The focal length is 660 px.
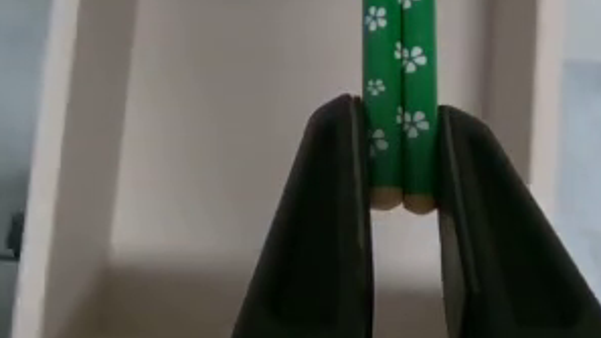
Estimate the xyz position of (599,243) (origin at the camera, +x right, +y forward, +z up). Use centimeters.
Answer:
(44.5, 95.2, -11.1)

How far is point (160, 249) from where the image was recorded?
1.947 ft

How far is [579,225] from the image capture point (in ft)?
3.116

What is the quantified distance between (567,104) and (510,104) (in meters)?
0.460

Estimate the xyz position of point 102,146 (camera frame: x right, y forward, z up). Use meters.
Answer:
(-0.159, 0.547, 0.019)

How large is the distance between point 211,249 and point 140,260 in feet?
0.199

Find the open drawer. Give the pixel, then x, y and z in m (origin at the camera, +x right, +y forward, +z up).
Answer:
(211, 185), at (-0.078, 0.597, -0.014)

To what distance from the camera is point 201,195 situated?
596mm

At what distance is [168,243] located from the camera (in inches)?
23.39

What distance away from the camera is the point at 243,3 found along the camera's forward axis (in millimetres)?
591

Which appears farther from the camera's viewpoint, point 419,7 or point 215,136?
point 215,136

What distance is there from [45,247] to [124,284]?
127 millimetres

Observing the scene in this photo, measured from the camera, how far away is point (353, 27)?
1.921ft

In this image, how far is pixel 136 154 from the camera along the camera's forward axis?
0.594m

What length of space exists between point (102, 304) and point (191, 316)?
0.243 feet

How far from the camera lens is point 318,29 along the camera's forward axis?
23.14 inches

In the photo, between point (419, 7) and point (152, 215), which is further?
point (152, 215)
